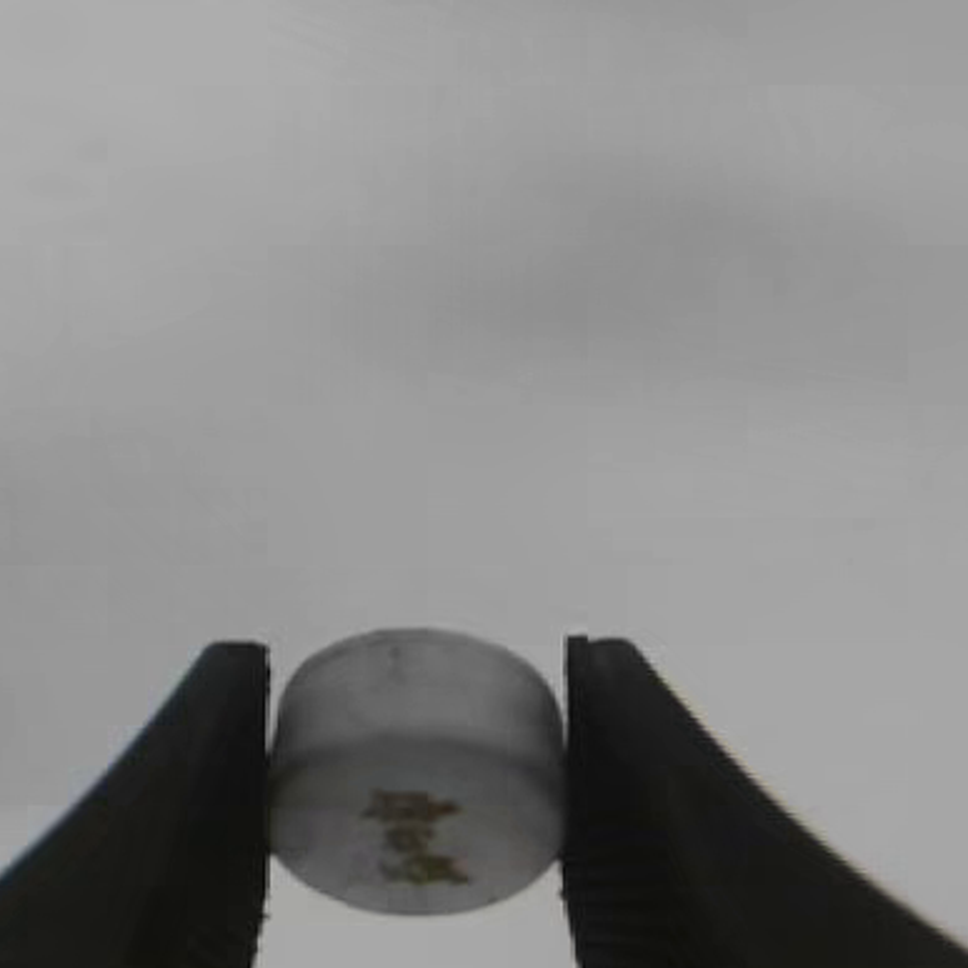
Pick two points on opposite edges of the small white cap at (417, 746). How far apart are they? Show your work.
Actual size ~ 2.7 cm
Endpoints: (417, 629), (417, 916)
Size in pixels = 916 - 629 = 287 px
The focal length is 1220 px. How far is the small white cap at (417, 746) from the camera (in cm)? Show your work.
Depth = focal length * actual size / size in pixels = 1220 * 2.7 / 287 = 11.5 cm
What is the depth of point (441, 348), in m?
0.30
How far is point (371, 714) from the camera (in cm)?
10.9
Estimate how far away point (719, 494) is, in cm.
33.7
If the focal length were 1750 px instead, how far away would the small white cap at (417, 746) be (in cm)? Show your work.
Depth = focal length * actual size / size in pixels = 1750 * 2.7 / 287 = 16.5 cm
